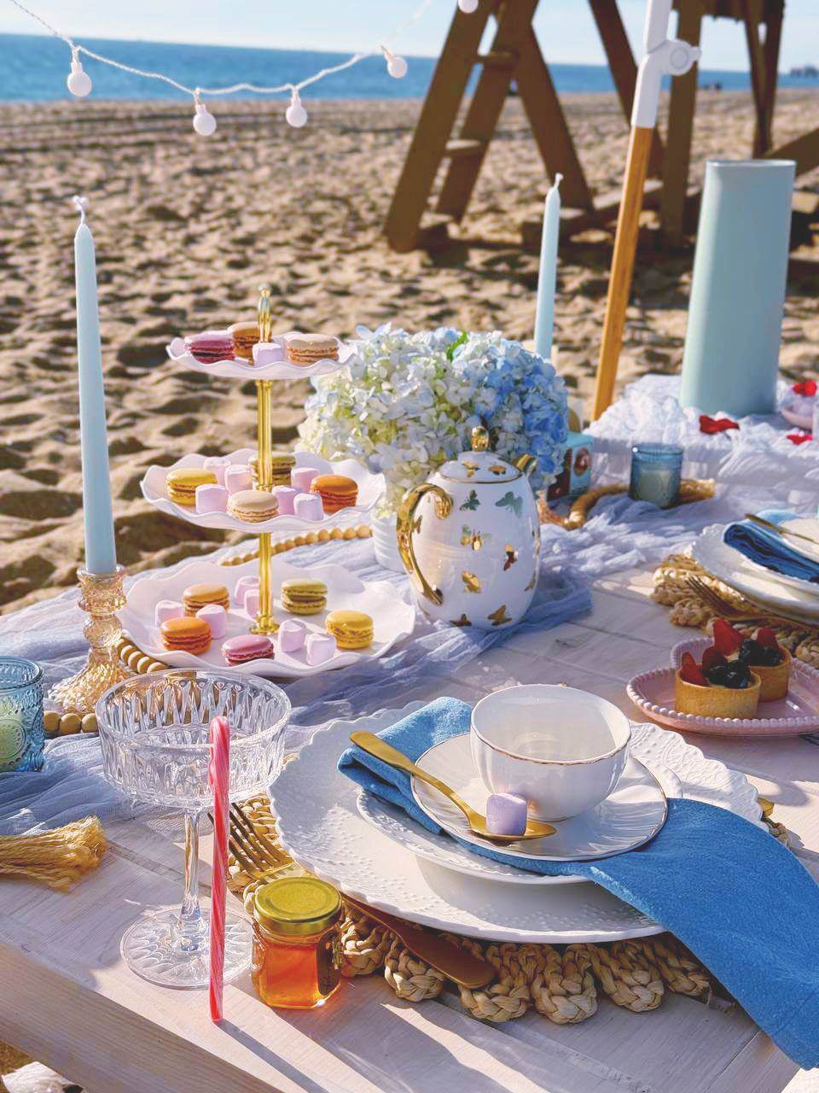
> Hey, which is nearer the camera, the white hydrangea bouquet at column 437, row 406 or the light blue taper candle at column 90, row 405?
The light blue taper candle.
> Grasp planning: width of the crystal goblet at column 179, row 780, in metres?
Around 0.094 metres.
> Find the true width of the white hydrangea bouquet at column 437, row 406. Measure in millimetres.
Around 227 millimetres.
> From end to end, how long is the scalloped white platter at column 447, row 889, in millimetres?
Around 290 millimetres.
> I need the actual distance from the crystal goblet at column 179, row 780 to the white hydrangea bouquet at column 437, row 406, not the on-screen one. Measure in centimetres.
Around 62.1 centimetres.
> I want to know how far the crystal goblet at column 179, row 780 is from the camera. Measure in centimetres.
Around 106.1 centimetres.
